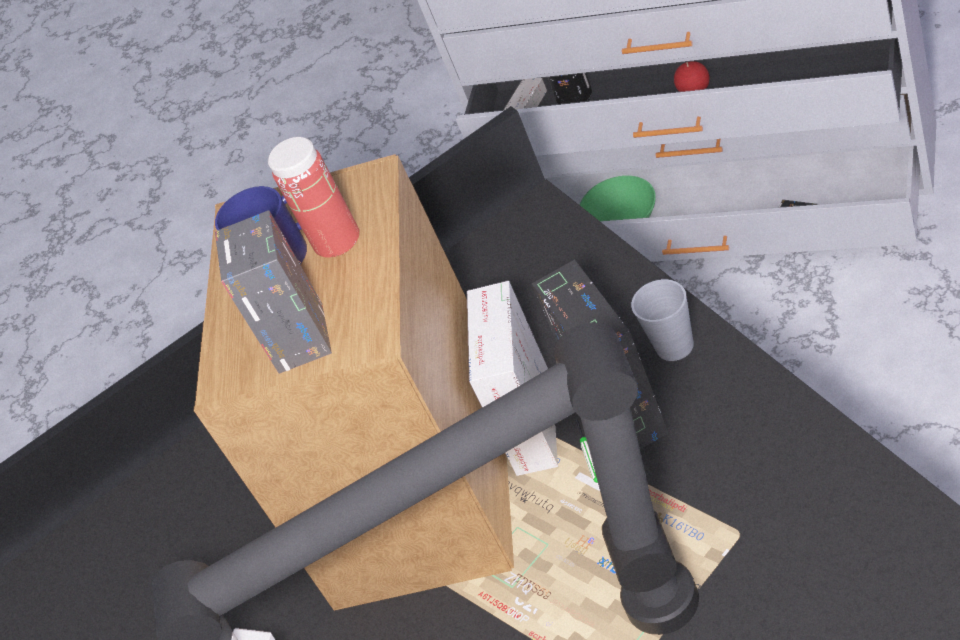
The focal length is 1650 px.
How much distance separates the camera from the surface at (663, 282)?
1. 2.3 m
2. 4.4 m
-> 1
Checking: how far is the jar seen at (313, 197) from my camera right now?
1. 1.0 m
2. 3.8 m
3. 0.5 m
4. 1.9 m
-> 4
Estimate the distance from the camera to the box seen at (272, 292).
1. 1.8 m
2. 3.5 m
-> 1
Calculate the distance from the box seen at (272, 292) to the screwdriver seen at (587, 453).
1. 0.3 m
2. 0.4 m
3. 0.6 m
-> 3
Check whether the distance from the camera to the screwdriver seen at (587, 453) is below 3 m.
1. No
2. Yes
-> 2
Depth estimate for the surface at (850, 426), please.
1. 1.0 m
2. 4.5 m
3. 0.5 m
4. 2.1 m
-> 4
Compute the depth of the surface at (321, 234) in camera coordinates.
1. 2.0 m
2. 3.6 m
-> 1
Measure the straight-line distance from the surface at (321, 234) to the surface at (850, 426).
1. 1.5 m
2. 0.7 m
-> 2
